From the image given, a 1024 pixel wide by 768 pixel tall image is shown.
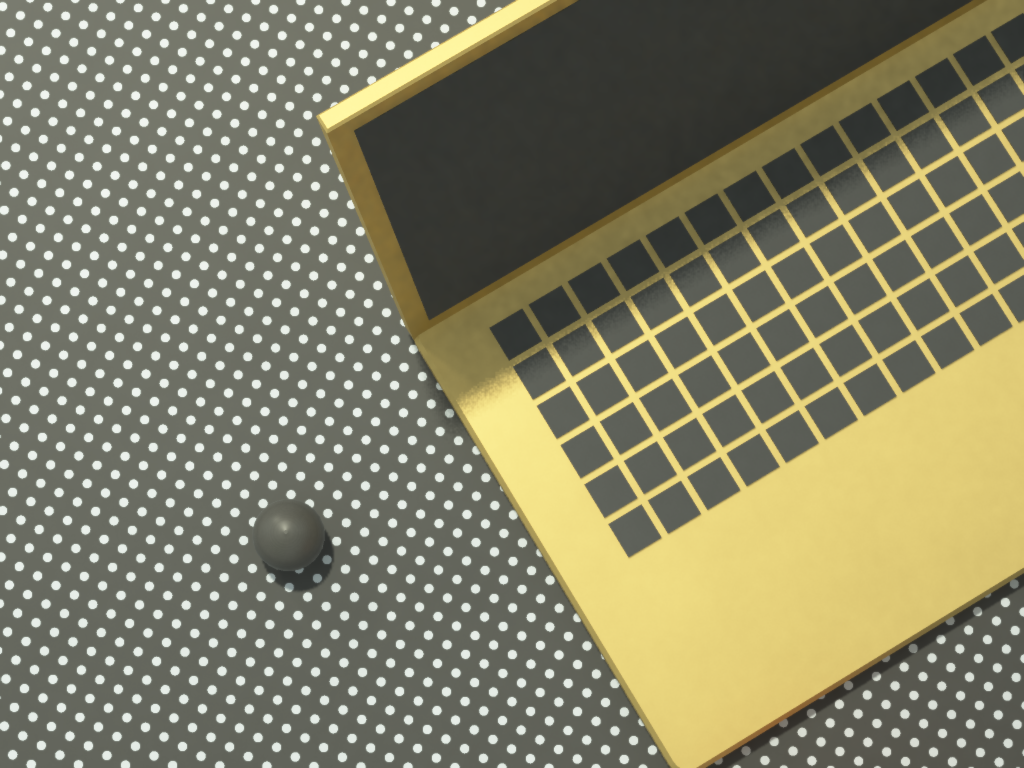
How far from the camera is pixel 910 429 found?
1044mm

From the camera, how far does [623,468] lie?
104.1 cm

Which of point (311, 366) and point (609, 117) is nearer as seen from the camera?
point (609, 117)

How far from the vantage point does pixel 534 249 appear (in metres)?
1.036

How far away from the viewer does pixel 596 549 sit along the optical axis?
3.399 ft

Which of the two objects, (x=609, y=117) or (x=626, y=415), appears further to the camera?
(x=626, y=415)

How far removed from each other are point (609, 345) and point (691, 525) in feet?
0.268

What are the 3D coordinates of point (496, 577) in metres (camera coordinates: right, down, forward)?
(-0.006, 0.080, 1.046)

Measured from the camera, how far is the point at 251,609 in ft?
3.422

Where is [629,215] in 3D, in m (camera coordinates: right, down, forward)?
(0.049, -0.070, 1.056)

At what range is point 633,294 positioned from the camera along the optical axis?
1051 mm

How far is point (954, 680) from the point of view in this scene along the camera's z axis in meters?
1.042

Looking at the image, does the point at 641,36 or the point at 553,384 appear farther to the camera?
the point at 553,384

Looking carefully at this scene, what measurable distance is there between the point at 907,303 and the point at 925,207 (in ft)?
0.136

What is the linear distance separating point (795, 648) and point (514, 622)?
116 mm

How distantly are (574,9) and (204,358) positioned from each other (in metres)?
0.259

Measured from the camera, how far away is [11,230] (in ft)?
3.493
